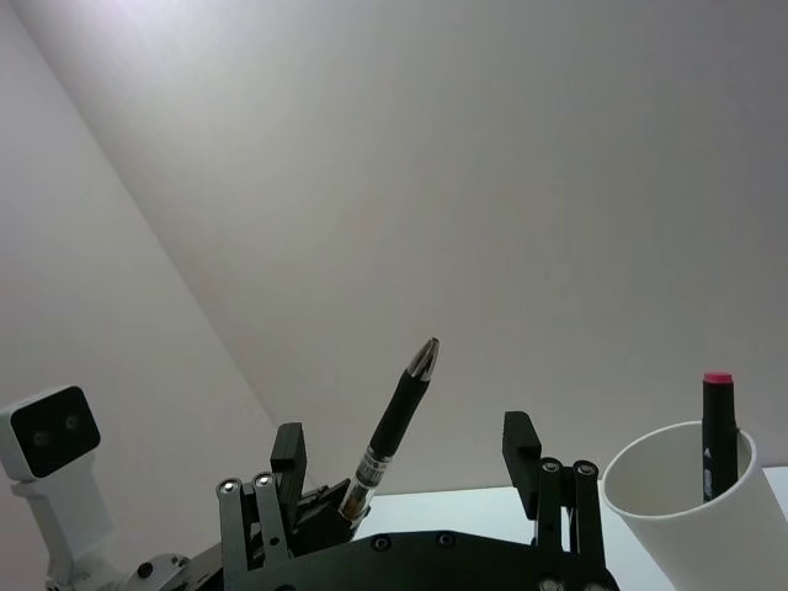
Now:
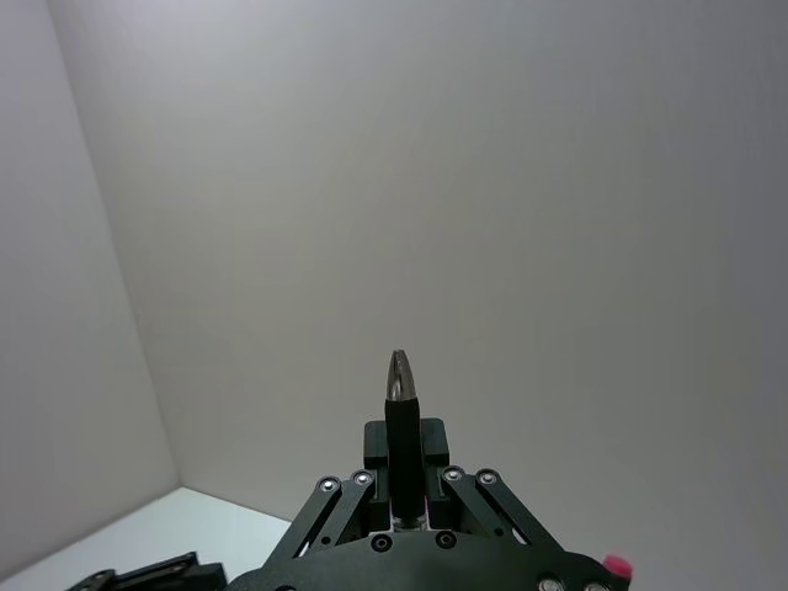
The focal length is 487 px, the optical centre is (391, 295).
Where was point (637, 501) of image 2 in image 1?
[725, 340]
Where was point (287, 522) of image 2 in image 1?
[423, 493]
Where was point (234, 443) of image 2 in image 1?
[353, 440]
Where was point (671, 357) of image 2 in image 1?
[704, 195]
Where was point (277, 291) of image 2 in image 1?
[345, 286]
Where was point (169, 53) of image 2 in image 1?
[192, 123]
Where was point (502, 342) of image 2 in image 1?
[552, 247]
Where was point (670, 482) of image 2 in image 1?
[748, 309]
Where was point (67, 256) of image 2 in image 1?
[165, 326]
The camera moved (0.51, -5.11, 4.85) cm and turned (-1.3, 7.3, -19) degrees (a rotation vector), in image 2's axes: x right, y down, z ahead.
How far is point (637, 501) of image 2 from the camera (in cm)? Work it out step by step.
Match in image 1: (725, 340)
Lens distortion: small
Without the rotation = (725, 340) rotated by (1.3, -7.3, 19) degrees = (613, 415)
Parallax in y = 415 - 501 = -86 px
Pixels from centre = 415 - 295 = 120 px
Depth = (focal length × move down - pixels from centre × move ahead) / parallax = (487 × (-5.11) - 120 × 4.85) / (-86) = (-2488.57 - 582) / (-86) = -3070.57 / (-86) = 35.7 cm
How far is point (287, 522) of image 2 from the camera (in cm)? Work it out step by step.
Match in image 1: (423, 493)
Lens distortion: small
Without the rotation = (423, 493) rotated by (1.3, -7.3, 19) degrees = (298, 471)
Parallax in y = 471 - 522 = -51 px
Pixels from centre = 471 - 295 = 176 px
Depth = (focal length × move down - pixels from centre × move ahead) / parallax = (487 × (-5.11) - 176 × 4.85) / (-51) = (-2488.57 - 853.6) / (-51) = -3342.17 / (-51) = 65.5 cm
